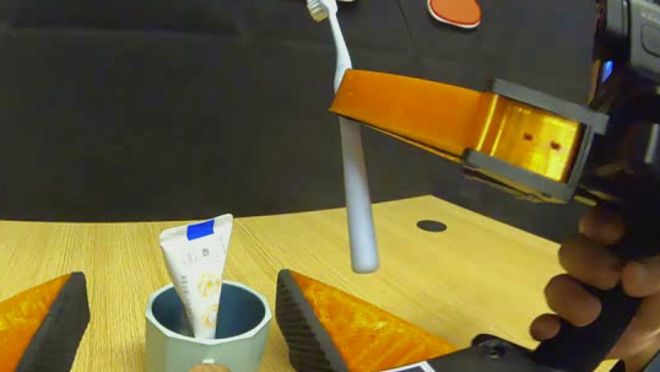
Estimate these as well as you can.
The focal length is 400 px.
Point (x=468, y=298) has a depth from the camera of 46.3 cm.
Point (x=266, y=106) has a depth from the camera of 55.6 cm.
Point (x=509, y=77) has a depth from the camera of 69.0 cm.
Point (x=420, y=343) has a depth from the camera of 11.0 cm.
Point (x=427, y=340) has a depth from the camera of 11.2 cm.
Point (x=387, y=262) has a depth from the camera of 54.3 cm.
